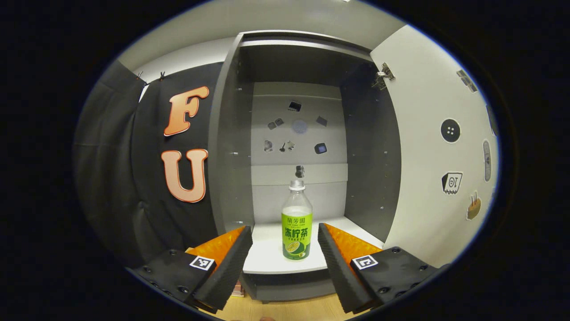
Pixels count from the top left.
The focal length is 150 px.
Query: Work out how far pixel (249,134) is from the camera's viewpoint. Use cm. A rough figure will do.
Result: Approximately 46 cm
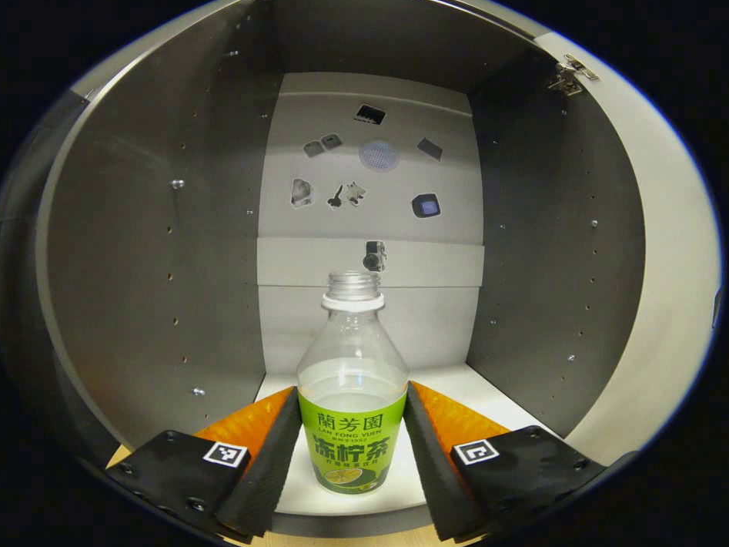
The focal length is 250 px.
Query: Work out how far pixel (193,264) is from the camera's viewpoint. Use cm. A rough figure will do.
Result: Approximately 16 cm
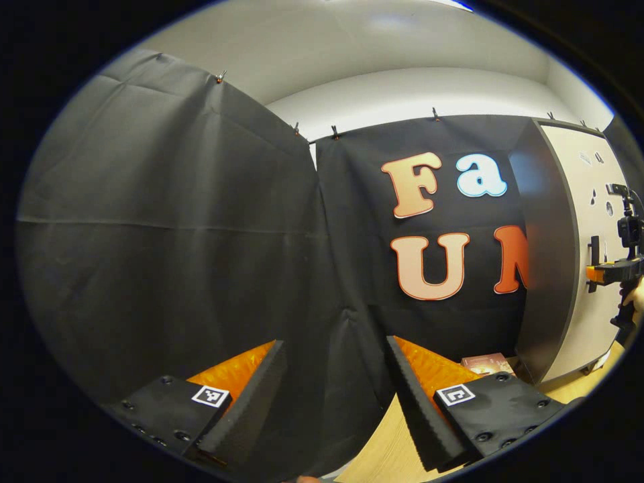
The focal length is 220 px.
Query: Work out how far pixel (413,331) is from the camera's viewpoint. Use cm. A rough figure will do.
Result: Approximately 85 cm
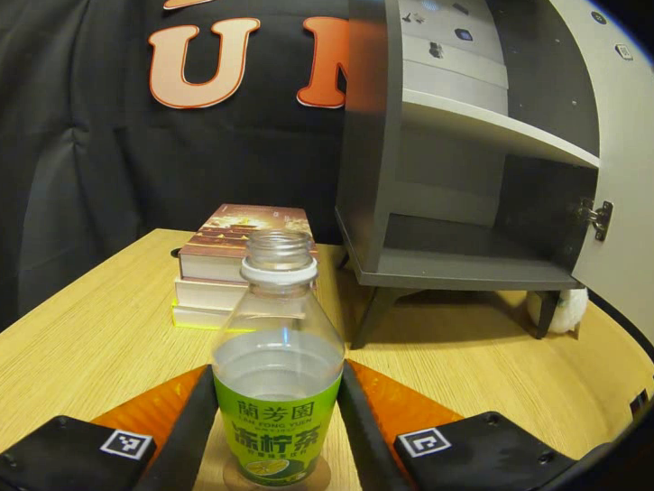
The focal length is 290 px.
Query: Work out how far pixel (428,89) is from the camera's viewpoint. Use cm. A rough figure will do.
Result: Approximately 48 cm
